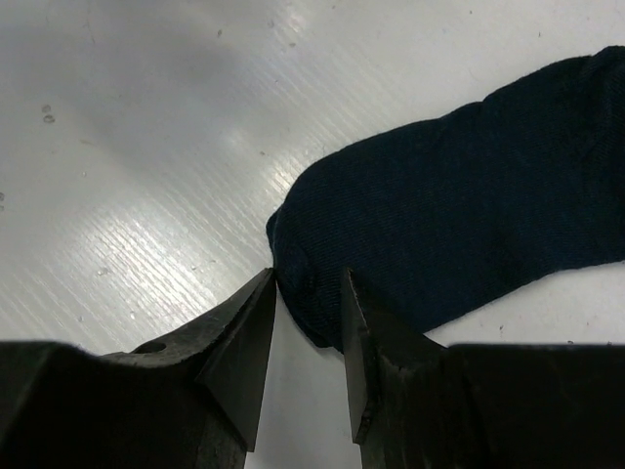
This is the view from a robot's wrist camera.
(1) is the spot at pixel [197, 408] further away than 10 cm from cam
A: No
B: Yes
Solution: A
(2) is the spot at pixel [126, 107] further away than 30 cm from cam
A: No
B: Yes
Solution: A
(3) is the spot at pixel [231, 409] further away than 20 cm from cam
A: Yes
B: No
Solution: B
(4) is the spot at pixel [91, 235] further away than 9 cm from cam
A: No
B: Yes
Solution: B
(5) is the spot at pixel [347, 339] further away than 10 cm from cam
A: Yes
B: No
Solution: A
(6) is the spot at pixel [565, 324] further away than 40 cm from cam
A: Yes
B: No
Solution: B
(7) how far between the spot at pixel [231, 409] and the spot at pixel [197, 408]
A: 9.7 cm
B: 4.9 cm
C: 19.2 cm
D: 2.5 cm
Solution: D
